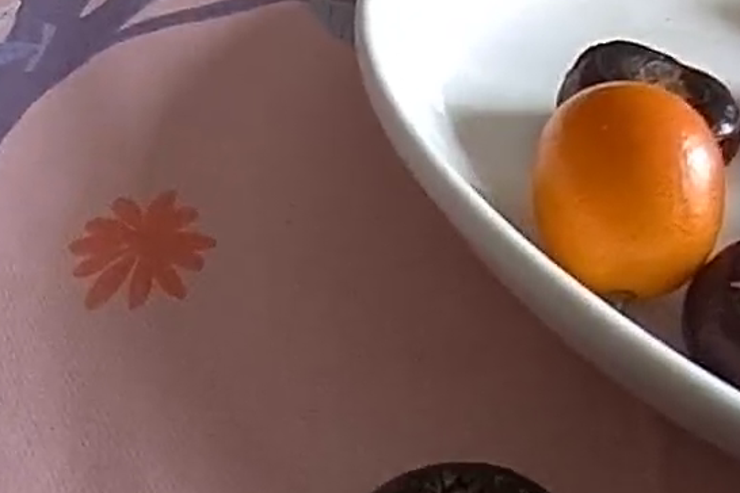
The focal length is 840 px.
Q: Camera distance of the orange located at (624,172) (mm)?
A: 143 millimetres
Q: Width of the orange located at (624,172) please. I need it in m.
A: 0.036 metres
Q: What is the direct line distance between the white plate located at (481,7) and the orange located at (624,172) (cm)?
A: 9.5 centimetres
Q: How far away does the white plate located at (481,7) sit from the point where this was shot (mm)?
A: 211 millimetres
